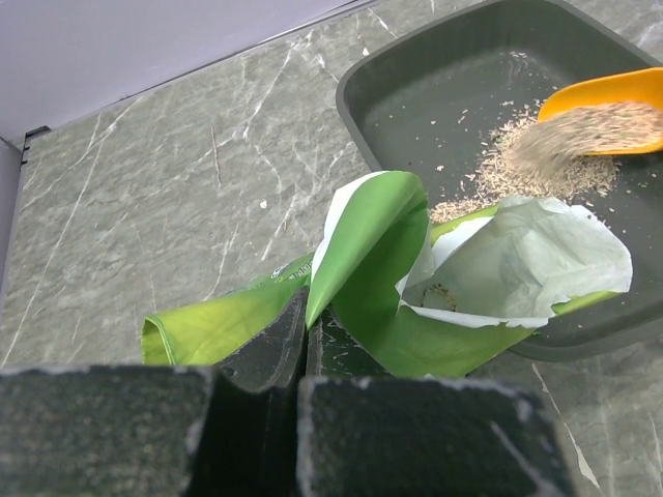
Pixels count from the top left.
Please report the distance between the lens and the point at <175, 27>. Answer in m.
0.562 m
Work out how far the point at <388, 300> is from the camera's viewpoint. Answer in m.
0.148 m
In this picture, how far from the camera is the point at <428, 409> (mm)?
33 mm
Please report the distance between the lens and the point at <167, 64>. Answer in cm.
60.1 cm
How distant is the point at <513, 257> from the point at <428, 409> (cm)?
18.5 cm
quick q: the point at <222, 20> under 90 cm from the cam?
Yep
